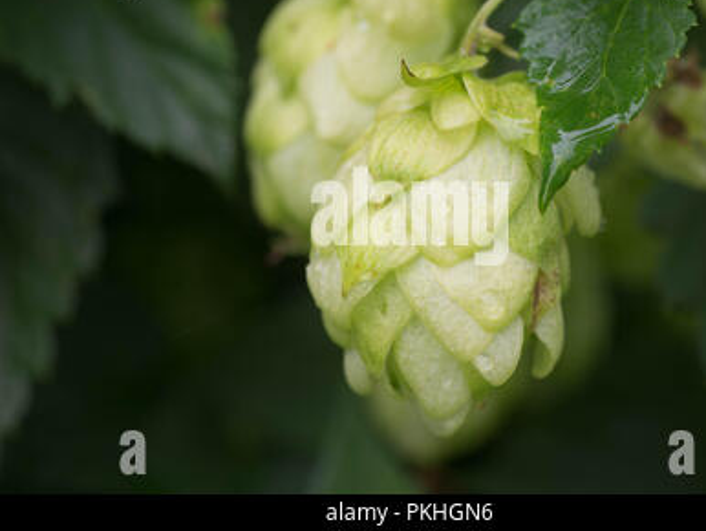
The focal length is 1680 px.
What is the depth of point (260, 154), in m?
0.231
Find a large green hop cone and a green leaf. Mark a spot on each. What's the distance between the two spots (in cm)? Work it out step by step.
Large green hop cone: at (454, 275), depth ≈ 18.1 cm
Green leaf: at (595, 57), depth ≈ 18.7 cm
Offset in the image plane ≈ 2.9 cm
Depth offset = 18.7 − 18.1 = 0.6 cm
Distance = √(offset in the image plane² + depth offset²) = √(2.9² + 0.6²) = 3.0 cm
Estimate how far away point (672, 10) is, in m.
0.189
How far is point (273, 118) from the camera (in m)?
0.229
